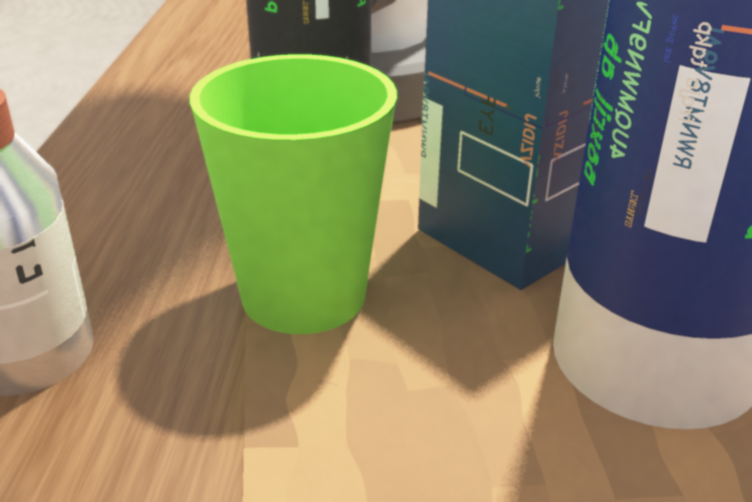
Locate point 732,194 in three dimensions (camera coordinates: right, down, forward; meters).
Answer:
(0.100, -0.016, 0.239)

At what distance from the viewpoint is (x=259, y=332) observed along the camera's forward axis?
33.1cm

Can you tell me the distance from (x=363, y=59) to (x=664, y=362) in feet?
0.680

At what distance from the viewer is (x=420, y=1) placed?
481mm

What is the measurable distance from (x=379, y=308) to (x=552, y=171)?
87mm

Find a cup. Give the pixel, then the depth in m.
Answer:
(297, 183), 0.283 m

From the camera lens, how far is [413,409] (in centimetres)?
29.7

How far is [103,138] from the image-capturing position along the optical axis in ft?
1.536

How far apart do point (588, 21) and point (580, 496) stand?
0.163 m

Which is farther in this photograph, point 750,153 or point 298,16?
point 298,16

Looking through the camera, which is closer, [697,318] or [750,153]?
[750,153]

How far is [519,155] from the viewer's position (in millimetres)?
326

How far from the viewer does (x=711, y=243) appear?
24.9 centimetres

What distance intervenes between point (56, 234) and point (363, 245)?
0.107 m

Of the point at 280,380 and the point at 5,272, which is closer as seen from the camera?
the point at 5,272

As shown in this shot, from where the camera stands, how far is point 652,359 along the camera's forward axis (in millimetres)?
278

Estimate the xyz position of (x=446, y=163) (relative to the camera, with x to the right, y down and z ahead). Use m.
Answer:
(0.030, -0.037, 0.360)

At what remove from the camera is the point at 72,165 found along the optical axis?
442 millimetres
